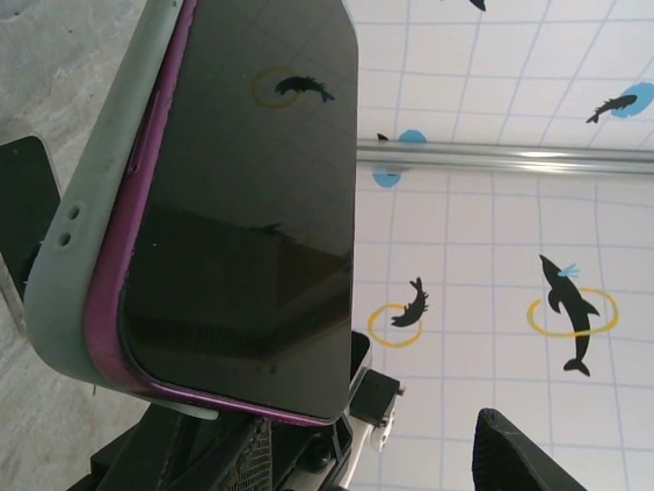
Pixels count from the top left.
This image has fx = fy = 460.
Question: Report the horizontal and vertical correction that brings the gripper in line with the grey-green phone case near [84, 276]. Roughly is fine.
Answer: left by 5 centimetres, then up by 4 centimetres

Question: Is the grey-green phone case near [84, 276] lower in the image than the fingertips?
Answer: no

